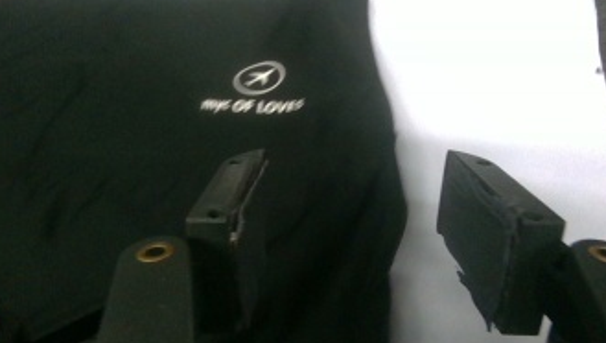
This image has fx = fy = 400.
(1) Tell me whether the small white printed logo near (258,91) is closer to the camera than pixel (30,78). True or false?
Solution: True.
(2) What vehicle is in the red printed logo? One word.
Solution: Airplane, but the logo is white.
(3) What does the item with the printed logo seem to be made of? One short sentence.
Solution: It seems to be made of soft cloth.
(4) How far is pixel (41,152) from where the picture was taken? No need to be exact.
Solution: About 7 inches.
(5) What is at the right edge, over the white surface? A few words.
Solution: A black gripper finger
